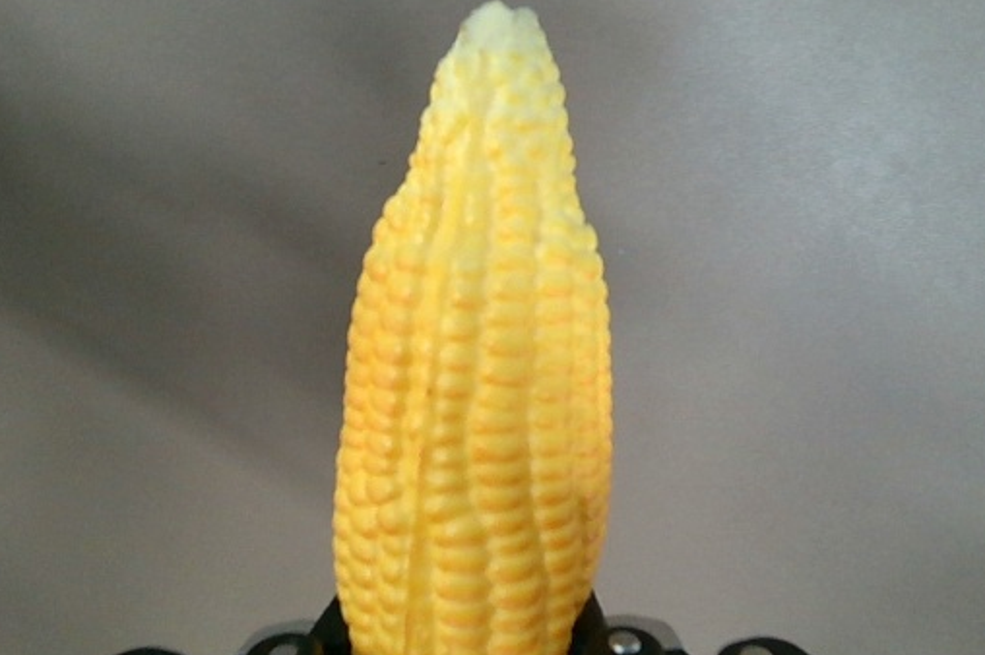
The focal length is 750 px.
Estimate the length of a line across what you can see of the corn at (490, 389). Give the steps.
Actual span ≈ 4.3 cm
Opposite edges: (345, 380), (610, 397)
Span in the image = sqrt((610 - 345)^2 + (397 - 380)^2) = 266 px
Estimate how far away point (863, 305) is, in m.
0.29
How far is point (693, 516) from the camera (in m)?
0.33
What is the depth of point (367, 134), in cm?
29.7
